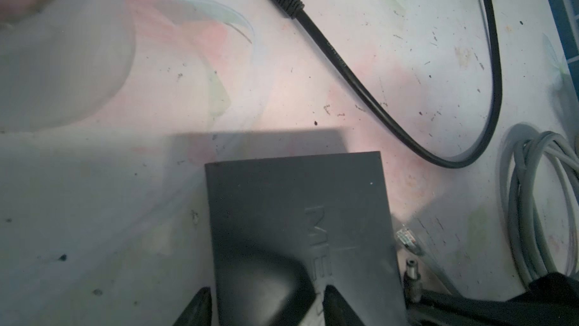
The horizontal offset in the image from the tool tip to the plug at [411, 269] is 8.7 centimeters right.
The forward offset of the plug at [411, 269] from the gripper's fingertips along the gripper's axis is 2.6 centimeters.
